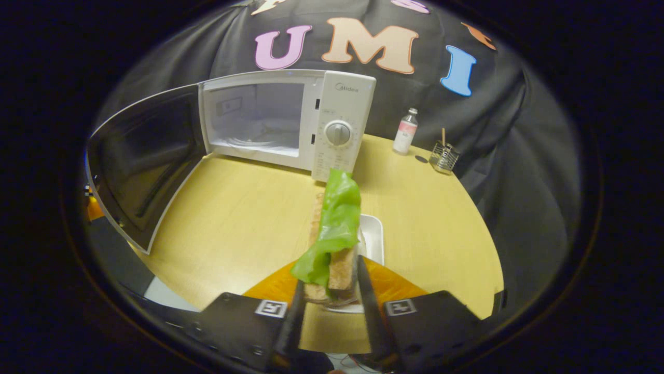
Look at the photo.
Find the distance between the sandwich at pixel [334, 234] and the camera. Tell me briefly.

Approximately 11.3 centimetres.

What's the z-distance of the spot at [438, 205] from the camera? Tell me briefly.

About 37.1 centimetres.

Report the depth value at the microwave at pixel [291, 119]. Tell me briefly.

Depth: 41.9 centimetres.

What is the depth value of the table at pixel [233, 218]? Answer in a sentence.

It's about 25.3 centimetres away.

